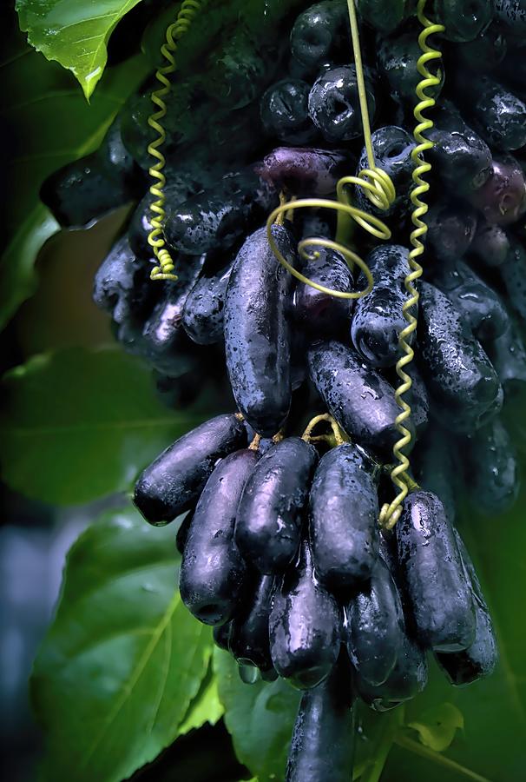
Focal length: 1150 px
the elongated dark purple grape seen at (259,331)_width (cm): 1.3
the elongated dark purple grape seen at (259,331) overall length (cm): 4.1
